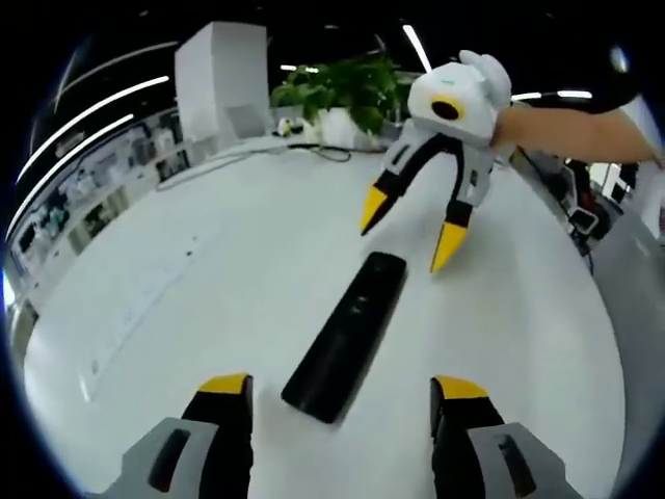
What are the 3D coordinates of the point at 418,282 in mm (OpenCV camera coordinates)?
(69, 12, 195)

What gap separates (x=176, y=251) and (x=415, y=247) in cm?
31.3

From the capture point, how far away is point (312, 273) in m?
0.206

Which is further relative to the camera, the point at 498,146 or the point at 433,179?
the point at 433,179

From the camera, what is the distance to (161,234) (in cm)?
28.3

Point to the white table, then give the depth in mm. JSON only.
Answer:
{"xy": [156, 303], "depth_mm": 177}

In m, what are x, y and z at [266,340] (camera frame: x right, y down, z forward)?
(-0.059, 0.054, 0.155)

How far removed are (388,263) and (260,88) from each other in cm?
327.8

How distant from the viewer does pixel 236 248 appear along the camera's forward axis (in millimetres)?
238

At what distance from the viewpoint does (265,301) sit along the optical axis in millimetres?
182

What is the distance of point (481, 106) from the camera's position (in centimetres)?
11.3

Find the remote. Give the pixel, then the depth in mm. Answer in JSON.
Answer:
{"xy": [344, 335], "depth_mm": 147}

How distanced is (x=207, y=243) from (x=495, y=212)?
0.446 metres

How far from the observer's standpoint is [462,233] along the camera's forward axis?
171mm

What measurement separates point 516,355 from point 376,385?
0.122 metres

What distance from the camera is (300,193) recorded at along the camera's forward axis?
13.36 inches

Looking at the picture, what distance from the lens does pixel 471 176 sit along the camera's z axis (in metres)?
0.162

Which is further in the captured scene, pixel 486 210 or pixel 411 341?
pixel 486 210
